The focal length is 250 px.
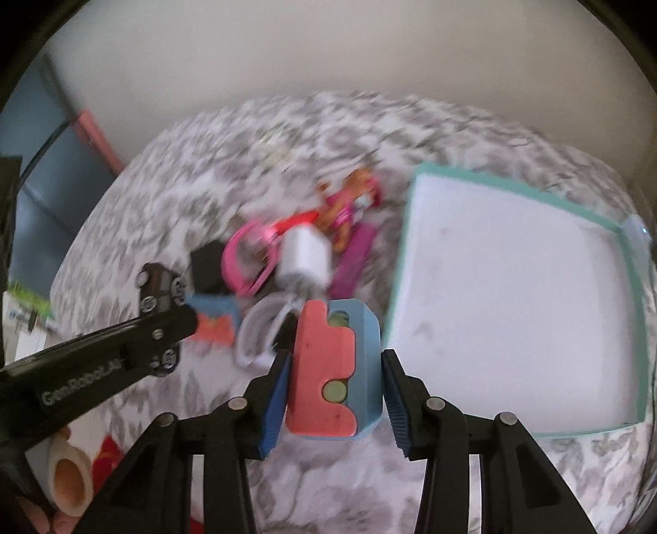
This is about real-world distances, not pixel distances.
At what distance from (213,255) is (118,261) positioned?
0.250 metres

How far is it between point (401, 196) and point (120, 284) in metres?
0.394

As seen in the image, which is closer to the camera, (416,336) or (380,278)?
(416,336)

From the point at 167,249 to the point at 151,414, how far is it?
0.676ft

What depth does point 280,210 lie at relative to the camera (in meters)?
0.264

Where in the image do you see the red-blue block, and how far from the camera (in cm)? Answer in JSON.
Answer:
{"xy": [334, 370], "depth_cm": 10.4}

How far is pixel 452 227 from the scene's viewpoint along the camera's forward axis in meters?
0.212

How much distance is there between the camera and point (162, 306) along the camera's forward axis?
0.399ft

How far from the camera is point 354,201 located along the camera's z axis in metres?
0.214

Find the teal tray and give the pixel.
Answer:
(632, 288)

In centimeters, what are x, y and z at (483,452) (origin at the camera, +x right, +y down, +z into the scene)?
(5.0, 5.4, 6.0)

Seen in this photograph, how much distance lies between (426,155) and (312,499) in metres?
0.364

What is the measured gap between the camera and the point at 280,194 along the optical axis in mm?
276

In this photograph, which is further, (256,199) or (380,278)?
(256,199)

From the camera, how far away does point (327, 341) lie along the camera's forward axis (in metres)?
0.112

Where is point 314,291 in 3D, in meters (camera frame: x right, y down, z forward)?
(-0.015, 0.001, 0.202)

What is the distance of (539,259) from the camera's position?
181 mm

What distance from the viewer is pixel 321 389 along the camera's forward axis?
0.100 meters

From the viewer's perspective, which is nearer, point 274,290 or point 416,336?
point 416,336
